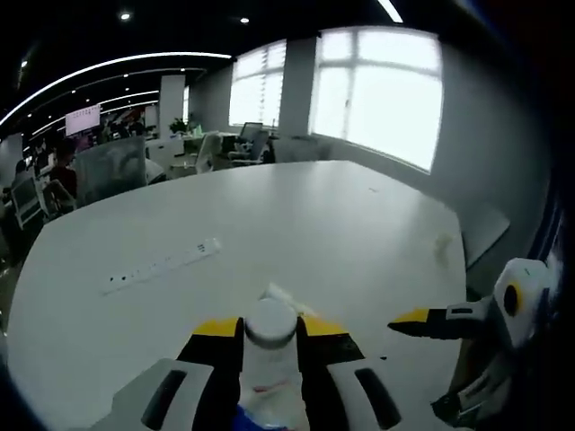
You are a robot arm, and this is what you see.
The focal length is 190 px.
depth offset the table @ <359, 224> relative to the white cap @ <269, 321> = 42.6 centimeters
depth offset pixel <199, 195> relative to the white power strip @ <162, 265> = 28.4 centimeters
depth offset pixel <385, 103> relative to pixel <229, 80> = -178.9 centimeters
